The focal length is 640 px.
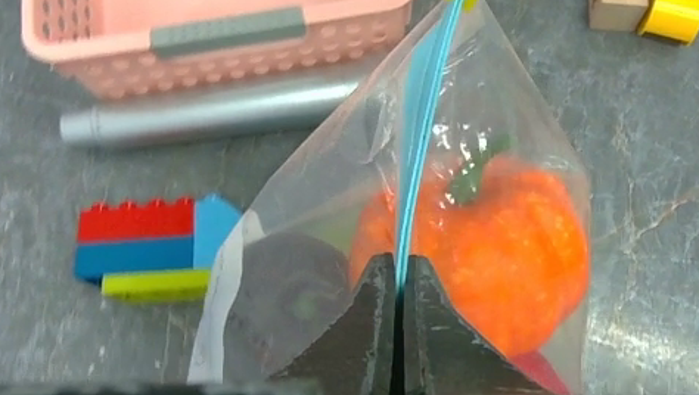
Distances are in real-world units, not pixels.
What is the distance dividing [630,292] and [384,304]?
0.953ft

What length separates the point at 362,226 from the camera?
0.556ft

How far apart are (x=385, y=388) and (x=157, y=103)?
342 mm

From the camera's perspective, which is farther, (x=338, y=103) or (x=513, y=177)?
(x=338, y=103)

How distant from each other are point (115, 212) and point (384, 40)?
7.14 inches

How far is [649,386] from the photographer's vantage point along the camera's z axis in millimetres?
339

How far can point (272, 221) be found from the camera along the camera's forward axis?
0.200 metres

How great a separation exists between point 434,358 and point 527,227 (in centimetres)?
10.7

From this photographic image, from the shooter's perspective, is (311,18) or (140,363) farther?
(140,363)

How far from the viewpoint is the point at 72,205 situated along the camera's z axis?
401 millimetres

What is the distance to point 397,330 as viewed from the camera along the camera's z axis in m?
0.109

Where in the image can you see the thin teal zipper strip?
(428,115)

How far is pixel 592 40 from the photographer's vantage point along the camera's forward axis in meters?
0.411

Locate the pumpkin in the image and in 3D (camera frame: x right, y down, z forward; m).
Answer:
(497, 246), at (0.044, 0.014, 0.184)

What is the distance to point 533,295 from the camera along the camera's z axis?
0.183 meters

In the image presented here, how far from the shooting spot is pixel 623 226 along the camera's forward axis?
36.9cm

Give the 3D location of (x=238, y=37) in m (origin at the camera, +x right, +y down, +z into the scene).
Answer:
(-0.057, -0.083, 0.337)

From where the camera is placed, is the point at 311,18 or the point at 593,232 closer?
the point at 311,18

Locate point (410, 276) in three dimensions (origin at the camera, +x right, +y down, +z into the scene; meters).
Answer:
(0.013, 0.016, 0.131)
